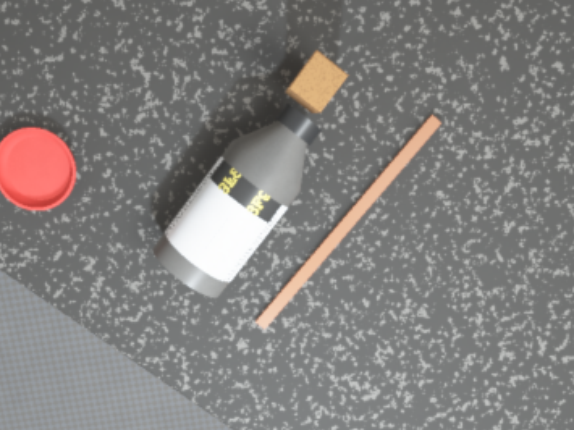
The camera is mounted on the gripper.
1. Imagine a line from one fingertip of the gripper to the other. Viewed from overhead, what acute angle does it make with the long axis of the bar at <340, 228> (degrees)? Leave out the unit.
50
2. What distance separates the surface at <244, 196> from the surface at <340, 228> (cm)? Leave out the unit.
9.2
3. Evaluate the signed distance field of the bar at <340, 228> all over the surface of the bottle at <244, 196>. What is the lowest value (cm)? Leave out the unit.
4.2
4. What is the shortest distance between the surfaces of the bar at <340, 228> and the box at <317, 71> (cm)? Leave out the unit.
6.7
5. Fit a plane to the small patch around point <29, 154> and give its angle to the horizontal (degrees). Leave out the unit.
0
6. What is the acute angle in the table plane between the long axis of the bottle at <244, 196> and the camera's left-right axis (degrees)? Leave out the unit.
52
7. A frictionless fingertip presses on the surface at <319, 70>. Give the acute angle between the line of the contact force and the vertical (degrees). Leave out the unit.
0
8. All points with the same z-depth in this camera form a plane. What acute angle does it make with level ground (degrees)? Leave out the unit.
8
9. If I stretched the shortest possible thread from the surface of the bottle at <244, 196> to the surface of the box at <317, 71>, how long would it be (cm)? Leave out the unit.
0.6
